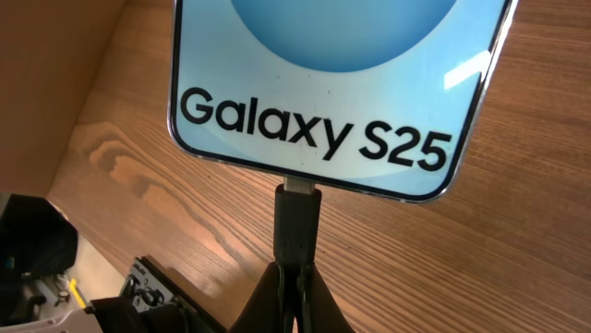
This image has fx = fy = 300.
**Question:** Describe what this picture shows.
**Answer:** A black gripper points at the bottom edge of a light blue, rounded-corner object labelled "Galaxy S25" above a brown wooden surface, with some dark items in the lower left corner.

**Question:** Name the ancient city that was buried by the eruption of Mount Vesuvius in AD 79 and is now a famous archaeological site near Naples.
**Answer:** The city was Pompeii.

**Question:** Out of the point seen at (x=322, y=83) and point (x=116, y=64), which one is the farther away?
**Answer:** point (x=116, y=64)

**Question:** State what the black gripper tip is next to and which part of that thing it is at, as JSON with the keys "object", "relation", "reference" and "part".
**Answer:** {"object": "black gripper tip", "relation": "next to", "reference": "light blue panel with lettering", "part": "bottom edge"}

**Question:** Measure the straight-line distance from point (x=486, y=209) to the point seen at (x=322, y=83). (Unit: inches) Round it. Number only.
**Answer:** 13

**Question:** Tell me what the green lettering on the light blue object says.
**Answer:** The lettering is black rather than green, and it reads "Galaxy S25".

**Question:** How far away does point (x=486, y=209) sit from the point where this was shot, in inches? Round it. Number only.
**Answer:** 12

